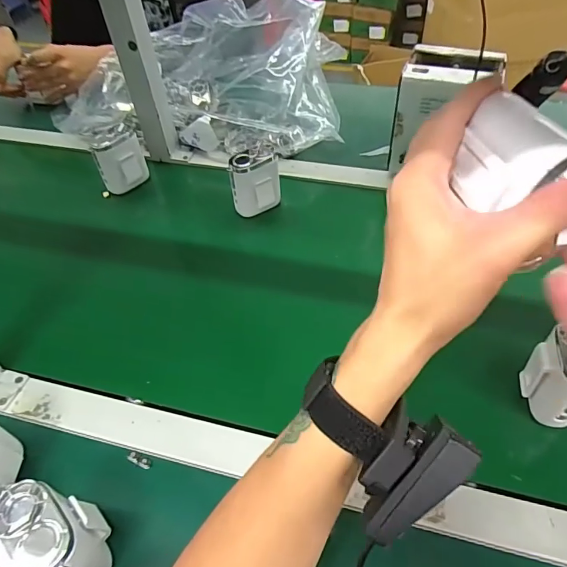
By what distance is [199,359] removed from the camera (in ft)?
2.490

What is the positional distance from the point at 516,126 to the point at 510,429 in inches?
13.19

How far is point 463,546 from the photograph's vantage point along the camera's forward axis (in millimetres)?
336

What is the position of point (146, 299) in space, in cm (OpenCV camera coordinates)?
(-20.8, 2.5, 67.6)

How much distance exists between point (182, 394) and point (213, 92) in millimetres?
563

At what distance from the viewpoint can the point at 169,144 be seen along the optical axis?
718 millimetres

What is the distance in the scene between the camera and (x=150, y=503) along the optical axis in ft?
1.257

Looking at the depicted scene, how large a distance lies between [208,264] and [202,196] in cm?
13.6

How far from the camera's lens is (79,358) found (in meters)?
0.572

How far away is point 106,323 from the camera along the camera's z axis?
0.614 meters

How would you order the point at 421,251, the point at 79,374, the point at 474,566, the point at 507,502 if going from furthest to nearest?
the point at 79,374, the point at 507,502, the point at 474,566, the point at 421,251

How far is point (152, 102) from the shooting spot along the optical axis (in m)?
0.666

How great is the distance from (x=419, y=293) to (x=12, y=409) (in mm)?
424

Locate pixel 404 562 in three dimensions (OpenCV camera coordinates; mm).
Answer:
(92, 212, 328)

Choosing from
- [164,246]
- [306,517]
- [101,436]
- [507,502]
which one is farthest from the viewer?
[164,246]

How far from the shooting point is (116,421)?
16.62 inches

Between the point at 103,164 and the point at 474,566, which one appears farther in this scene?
the point at 103,164

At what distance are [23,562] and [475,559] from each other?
319mm

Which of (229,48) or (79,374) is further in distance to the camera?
(229,48)

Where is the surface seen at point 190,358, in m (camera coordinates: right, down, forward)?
(-0.156, 0.126, 0.746)

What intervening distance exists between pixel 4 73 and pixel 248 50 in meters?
0.452

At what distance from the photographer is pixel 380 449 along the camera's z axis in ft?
0.738
